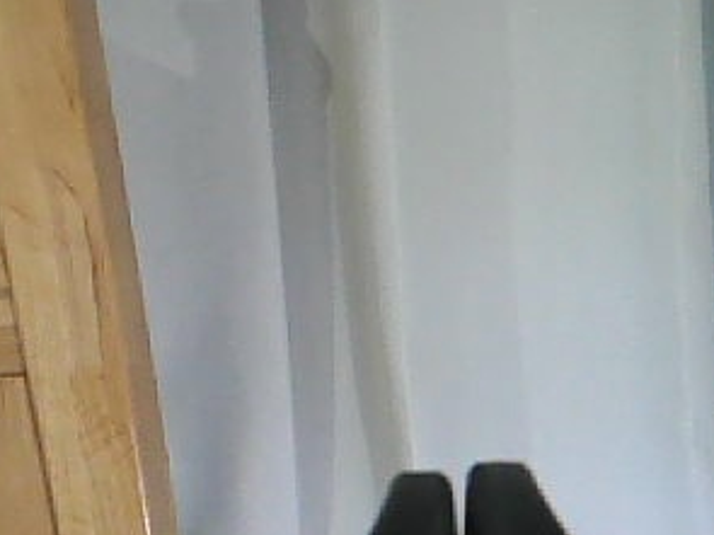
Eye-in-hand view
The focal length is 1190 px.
Input: For this image, determine the depth of point (x=494, y=320).
a. 1.756 metres
b. 0.844 metres
Output: b. 0.844 metres
Input: What's the distance to point (x=187, y=354) from the camera position?
a. 1.536 metres
b. 0.884 metres
c. 0.292 metres
d. 0.508 metres
Output: b. 0.884 metres
Input: How far does the camera sit from point (x=192, y=114)?
a. 0.846 metres
b. 1.739 metres
Output: a. 0.846 metres
Input: Report the depth value at point (x=238, y=344).
a. 0.622 metres
b. 1.785 metres
c. 0.884 metres
d. 1.257 metres
Output: c. 0.884 metres
